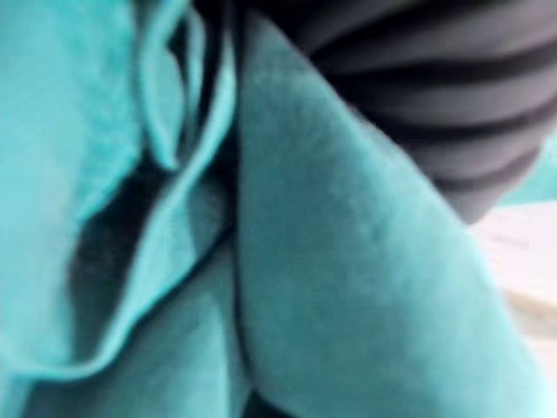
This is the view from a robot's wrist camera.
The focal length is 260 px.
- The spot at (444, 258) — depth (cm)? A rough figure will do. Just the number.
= 5
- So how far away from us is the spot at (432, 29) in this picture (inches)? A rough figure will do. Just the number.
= 2
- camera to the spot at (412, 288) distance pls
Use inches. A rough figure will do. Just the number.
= 2
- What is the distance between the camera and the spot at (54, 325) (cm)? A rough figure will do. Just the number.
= 4
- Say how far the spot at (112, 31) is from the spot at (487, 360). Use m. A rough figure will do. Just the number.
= 0.08
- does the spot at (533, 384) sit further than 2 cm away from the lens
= Yes
